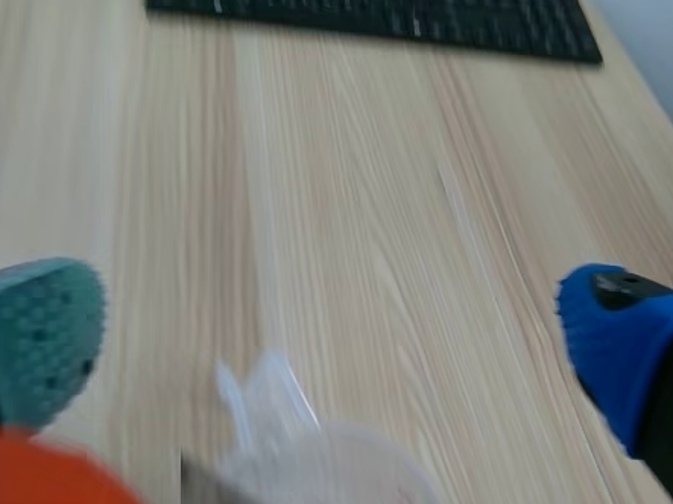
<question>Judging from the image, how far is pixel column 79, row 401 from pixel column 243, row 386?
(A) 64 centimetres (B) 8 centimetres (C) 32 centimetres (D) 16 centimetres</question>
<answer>B</answer>
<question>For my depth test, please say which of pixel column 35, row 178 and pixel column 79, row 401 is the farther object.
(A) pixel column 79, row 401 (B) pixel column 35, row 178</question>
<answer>B</answer>
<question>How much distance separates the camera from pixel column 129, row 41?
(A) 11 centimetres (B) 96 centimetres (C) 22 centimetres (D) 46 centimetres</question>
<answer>D</answer>
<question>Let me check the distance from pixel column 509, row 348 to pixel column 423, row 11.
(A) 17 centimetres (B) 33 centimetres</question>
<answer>B</answer>
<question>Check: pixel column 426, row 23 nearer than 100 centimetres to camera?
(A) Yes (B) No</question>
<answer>A</answer>
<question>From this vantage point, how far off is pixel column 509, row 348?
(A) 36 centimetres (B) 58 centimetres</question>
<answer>A</answer>
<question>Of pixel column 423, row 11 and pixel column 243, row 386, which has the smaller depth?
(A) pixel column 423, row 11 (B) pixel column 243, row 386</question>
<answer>B</answer>
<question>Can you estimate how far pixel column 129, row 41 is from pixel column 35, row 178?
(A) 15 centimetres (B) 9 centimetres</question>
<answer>A</answer>
